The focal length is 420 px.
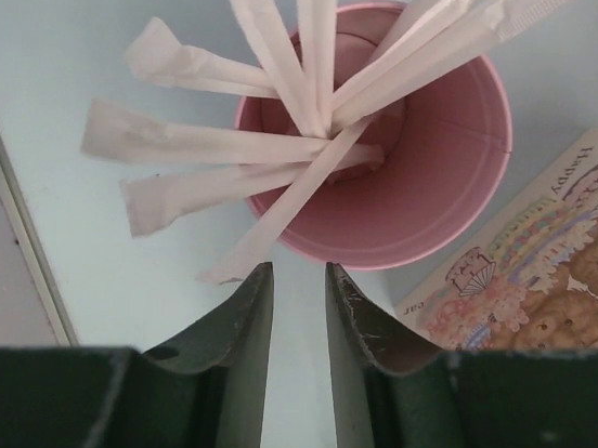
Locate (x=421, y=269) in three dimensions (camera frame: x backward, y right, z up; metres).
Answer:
(-0.350, 0.102, -0.038)

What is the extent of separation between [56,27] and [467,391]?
33.6cm

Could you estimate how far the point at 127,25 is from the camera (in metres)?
0.281

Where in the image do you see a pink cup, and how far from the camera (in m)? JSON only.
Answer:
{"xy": [429, 168], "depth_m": 0.224}

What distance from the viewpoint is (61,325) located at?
0.370 meters

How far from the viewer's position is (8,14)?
277mm

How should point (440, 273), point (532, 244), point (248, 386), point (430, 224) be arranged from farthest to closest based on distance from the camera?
point (440, 273) > point (532, 244) > point (430, 224) > point (248, 386)

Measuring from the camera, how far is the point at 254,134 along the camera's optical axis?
0.162 m

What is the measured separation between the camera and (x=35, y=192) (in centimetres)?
31.9

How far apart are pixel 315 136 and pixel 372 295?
19.4 cm

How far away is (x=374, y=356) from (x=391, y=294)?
0.982ft

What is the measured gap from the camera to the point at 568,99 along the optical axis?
304 mm

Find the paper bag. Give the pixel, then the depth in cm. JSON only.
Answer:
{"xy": [559, 277], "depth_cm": 23.6}

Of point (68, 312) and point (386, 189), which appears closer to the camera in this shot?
point (386, 189)

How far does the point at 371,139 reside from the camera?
29.5cm

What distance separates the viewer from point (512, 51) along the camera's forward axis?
29.2cm

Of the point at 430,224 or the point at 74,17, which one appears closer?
the point at 430,224

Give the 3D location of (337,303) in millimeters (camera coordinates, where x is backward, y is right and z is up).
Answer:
(-107, 10, -20)

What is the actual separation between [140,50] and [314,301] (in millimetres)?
281
